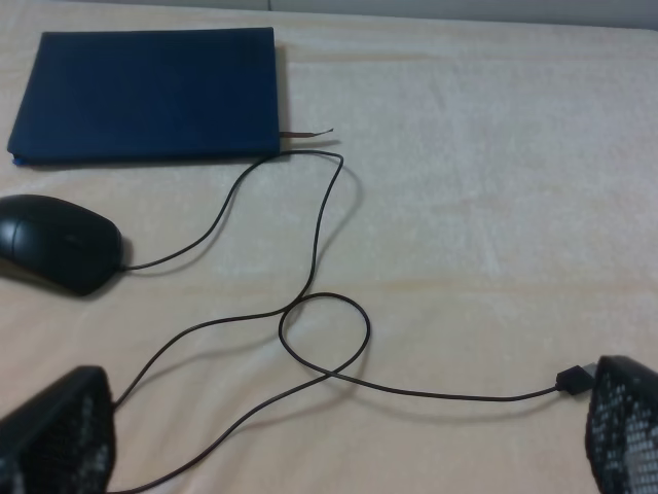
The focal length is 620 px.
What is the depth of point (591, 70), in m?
0.597
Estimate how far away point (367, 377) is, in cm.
39.2
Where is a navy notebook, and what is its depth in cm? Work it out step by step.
Pixel: (145, 95)
Edges: (23, 99), (276, 91)
Apparent size = sqrt((276 - 23)**2 + (99 - 91)**2) = 253 px
True size ~ 20.9 cm
Distance = focal length * true size / apparent size = 620 * 20.9 / 253 = 51.2 cm
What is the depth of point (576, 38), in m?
0.629
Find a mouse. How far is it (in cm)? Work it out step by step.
Pixel: (56, 241)
Edges: (43, 280), (72, 202)
Apparent size = sqrt((72 - 43)**2 + (280 - 202)**2) = 83 px
True size ~ 6.0 cm
Distance = focal length * true size / apparent size = 620 * 6.0 / 83 = 44.8 cm
